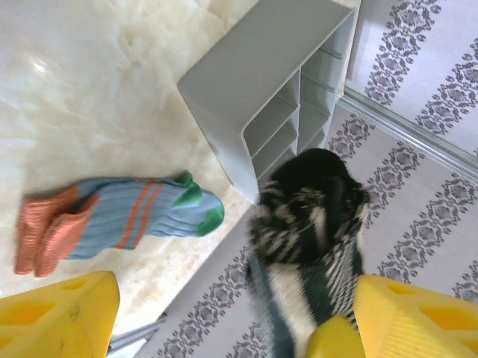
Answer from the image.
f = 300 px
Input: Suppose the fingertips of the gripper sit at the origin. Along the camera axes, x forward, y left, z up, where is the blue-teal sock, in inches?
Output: [8.6, 4.5, -0.3]
